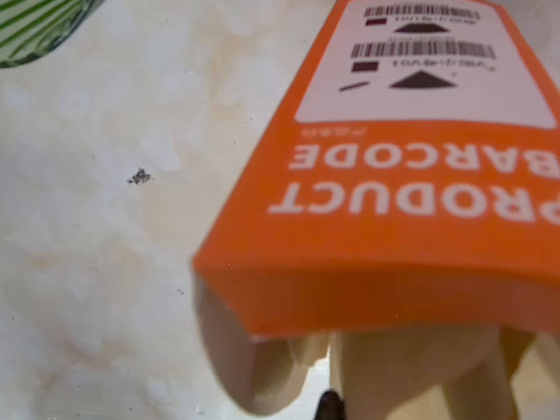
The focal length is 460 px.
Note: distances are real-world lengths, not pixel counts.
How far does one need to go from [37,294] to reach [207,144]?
5.57 inches

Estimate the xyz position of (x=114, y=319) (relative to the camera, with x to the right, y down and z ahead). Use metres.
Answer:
(-0.087, 0.054, 0.277)

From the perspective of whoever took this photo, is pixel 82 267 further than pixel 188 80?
Yes

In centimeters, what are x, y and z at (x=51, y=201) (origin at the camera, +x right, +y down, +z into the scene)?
(-11.7, -0.6, 26.4)

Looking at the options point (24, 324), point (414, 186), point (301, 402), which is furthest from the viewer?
point (24, 324)

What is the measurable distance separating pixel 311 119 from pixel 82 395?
0.916 ft

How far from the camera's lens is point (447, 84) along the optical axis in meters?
0.078

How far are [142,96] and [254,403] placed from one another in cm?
17.4

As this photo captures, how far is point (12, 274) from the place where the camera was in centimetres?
29.1

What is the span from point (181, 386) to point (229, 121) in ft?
0.476

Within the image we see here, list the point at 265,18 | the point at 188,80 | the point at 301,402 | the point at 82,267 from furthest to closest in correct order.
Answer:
the point at 82,267 > the point at 301,402 > the point at 188,80 > the point at 265,18

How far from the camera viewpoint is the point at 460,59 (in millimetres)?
85

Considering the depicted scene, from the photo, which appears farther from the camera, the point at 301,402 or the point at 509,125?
the point at 301,402

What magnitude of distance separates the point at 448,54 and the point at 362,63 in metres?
0.018

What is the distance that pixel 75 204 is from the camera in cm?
25.9

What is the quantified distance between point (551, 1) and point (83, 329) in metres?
0.282

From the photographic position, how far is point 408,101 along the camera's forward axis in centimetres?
7.6

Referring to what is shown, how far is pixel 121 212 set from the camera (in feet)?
0.823

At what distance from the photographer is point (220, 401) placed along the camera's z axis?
0.271 m

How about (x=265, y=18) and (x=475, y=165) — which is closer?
(x=475, y=165)

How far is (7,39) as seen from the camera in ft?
0.484

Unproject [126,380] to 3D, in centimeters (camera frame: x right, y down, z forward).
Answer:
(-8.3, 8.7, 28.9)

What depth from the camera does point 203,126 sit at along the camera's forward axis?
21.8cm
